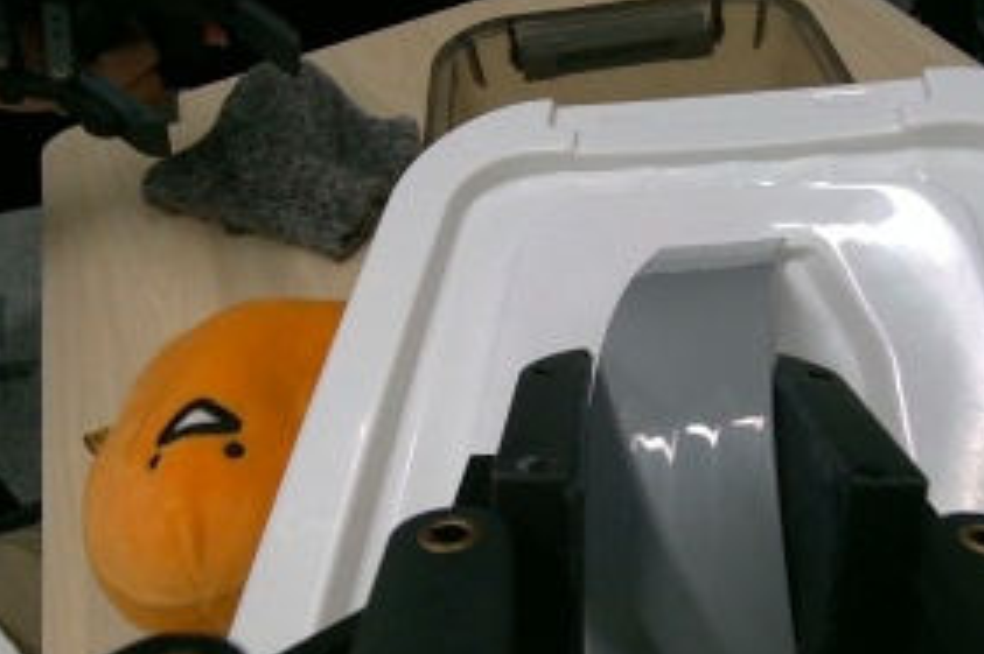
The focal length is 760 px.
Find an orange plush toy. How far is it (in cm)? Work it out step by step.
Location: (194, 452)
Endpoints: (133, 622), (247, 302)
Size in the image = √((247 - 133)² + (622 - 302)²) = 340 px
Physical size ≈ 11.6 cm
Depth = focal length · physical size / size in the image = 760 · 11.6 / 340 = 25.9 cm
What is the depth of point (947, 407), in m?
0.138
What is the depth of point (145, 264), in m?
0.455
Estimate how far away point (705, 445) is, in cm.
8.5
